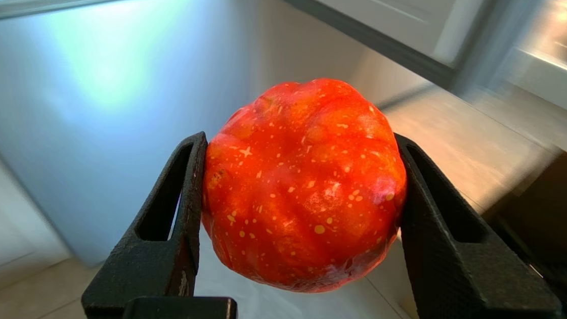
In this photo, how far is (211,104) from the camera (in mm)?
877

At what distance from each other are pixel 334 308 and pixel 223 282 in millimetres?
344

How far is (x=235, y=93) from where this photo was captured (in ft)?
2.971

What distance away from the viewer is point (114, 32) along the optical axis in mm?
629

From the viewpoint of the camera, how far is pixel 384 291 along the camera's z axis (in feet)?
3.406

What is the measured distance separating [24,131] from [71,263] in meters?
0.557

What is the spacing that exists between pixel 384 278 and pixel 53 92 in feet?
3.348

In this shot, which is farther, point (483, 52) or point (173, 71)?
point (173, 71)

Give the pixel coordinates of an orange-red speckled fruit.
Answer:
[302, 183]

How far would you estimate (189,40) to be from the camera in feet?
2.395

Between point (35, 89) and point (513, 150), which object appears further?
point (513, 150)

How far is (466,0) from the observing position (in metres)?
0.363

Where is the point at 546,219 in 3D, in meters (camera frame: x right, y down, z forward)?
(0.771, 0.177, 0.999)

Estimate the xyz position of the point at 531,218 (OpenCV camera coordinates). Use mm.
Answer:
(751, 179, 1029)

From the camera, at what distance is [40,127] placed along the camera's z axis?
2.155 feet

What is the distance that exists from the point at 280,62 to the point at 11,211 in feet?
2.696

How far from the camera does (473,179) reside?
4.570 feet

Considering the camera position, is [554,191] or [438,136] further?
[438,136]
